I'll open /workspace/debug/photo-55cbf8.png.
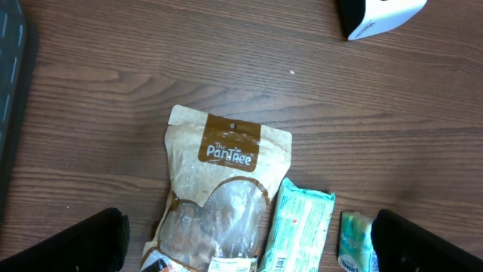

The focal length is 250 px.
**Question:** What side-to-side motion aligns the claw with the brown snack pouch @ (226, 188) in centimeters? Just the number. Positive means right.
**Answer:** -1.9

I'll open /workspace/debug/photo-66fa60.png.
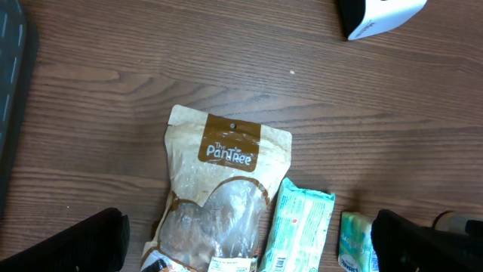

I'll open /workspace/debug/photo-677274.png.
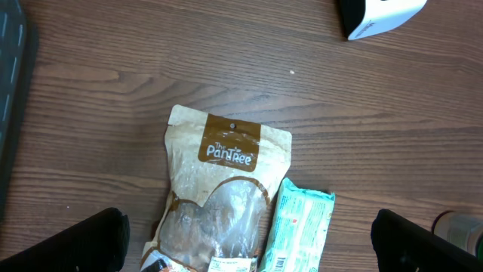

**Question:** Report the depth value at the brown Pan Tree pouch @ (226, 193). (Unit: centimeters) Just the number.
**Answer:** 28.4

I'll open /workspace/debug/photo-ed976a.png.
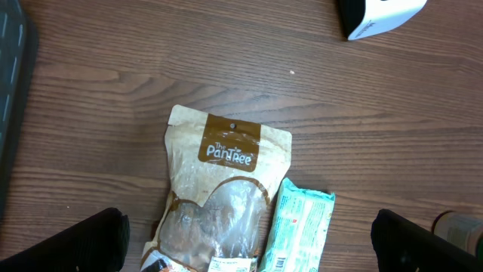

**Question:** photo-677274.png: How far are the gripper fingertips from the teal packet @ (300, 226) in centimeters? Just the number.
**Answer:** 23.9

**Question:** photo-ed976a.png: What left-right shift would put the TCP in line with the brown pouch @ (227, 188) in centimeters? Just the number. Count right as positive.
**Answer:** -1.9

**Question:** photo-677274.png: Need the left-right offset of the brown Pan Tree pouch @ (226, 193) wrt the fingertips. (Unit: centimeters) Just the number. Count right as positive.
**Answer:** -2.0

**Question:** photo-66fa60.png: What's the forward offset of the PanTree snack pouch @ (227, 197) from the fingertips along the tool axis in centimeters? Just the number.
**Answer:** 15.2

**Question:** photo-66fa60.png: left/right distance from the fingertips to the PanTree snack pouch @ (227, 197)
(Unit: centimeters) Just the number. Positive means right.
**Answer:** -1.8

